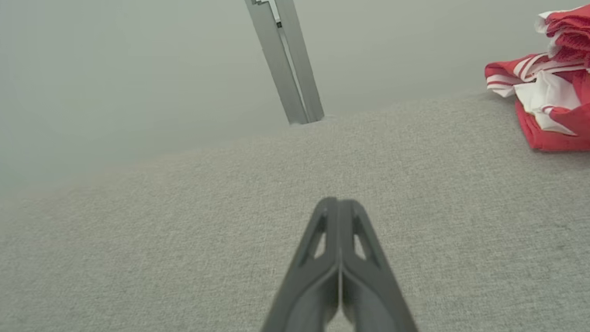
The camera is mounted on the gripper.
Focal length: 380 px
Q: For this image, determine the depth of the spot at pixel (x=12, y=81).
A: 0.816 meters
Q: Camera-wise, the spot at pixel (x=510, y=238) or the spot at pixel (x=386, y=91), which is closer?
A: The spot at pixel (x=510, y=238)
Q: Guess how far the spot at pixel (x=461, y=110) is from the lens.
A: 0.373 meters
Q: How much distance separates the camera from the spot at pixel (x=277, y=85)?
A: 0.753 meters
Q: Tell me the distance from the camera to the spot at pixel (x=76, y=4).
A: 0.716 meters
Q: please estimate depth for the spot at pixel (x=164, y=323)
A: 0.244 meters
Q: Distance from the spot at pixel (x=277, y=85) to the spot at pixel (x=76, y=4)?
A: 0.384 meters
